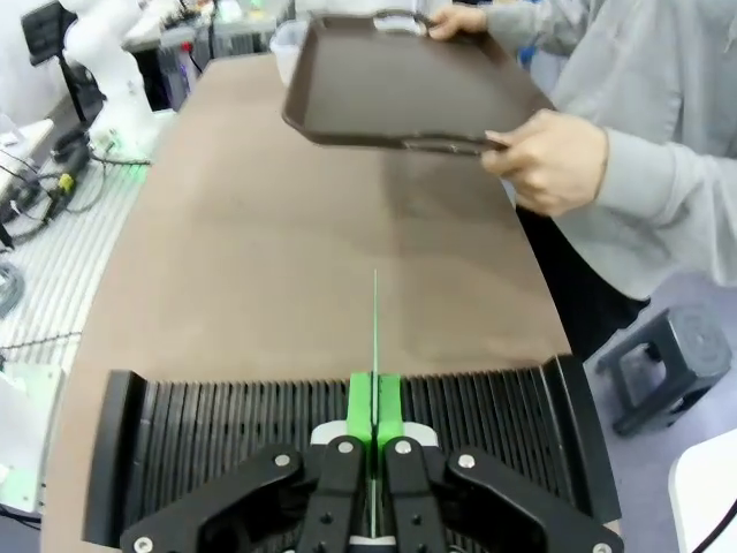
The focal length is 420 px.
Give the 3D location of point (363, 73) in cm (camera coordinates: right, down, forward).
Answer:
(-0.8, -26.9, 48.2)

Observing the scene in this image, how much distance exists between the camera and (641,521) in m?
1.00

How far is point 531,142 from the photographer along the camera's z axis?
32.4 cm

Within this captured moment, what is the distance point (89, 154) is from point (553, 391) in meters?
1.11

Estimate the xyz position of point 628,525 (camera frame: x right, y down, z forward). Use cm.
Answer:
(85.2, 79.4, 100.5)

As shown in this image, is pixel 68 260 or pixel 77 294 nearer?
pixel 77 294

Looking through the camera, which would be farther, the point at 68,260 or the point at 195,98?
the point at 195,98

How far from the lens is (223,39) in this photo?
67.86 inches

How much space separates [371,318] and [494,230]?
0.23 metres

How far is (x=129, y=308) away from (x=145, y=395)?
0.476 ft

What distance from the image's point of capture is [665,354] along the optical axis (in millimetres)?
1053

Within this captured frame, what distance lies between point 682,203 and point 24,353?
97.0 centimetres

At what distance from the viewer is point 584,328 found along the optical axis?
2.077ft

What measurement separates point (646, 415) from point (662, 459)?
0.25m

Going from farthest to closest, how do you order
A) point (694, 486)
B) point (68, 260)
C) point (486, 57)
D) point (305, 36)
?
point (68, 260) > point (486, 57) > point (305, 36) > point (694, 486)

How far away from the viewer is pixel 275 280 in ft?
1.62

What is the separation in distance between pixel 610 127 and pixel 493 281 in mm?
260

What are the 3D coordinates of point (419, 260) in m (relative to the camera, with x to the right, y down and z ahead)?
(0.063, -0.030, 0.517)

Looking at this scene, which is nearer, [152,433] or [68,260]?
[152,433]

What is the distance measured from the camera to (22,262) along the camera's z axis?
686 mm

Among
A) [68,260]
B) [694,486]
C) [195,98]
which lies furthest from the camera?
[195,98]

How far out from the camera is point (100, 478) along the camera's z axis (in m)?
0.29

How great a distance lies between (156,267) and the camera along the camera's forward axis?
19.82 inches
